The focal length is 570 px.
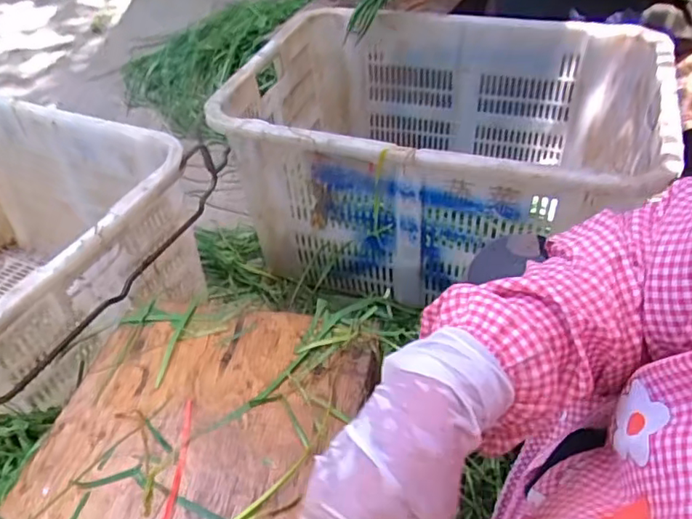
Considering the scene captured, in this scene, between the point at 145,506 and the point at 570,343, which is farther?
the point at 145,506

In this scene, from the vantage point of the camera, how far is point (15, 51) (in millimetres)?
1847

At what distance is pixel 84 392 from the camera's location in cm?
58.4

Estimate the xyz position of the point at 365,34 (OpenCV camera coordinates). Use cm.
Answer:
(3.7, -40.6, 106.5)

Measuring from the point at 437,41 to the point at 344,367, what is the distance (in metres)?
0.705

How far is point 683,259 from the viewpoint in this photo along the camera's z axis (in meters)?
0.296

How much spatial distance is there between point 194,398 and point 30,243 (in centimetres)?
79.7

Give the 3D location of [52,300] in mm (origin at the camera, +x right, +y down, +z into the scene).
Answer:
(-346, 49, 683)

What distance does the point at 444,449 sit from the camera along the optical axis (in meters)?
0.258

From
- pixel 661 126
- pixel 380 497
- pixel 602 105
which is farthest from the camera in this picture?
pixel 602 105

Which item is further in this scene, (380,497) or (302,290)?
(302,290)

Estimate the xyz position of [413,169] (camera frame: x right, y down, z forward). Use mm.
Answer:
(89, -119, 769)

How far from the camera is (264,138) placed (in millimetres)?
822

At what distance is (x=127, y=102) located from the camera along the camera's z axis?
160.2 cm

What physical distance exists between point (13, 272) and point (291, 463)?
2.842ft

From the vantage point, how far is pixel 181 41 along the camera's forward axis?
171.9 centimetres

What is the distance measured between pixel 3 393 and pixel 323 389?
0.380 meters

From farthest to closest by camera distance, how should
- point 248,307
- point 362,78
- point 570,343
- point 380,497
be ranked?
point 362,78
point 248,307
point 570,343
point 380,497

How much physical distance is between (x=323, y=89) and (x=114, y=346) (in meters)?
0.764

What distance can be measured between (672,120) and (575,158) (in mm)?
342

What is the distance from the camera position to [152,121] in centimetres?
154.8

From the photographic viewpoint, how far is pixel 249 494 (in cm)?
49.0

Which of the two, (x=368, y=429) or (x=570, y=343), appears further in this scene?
(x=570, y=343)
